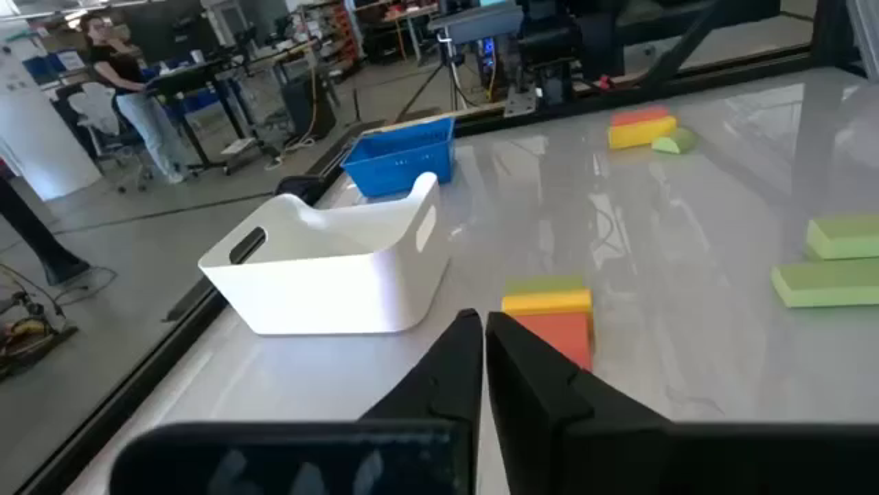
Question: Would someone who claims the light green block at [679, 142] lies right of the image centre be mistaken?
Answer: No.

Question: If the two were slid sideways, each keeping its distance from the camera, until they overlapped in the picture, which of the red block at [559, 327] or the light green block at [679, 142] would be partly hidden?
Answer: The light green block.

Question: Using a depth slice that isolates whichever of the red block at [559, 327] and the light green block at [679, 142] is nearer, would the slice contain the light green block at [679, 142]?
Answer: No.

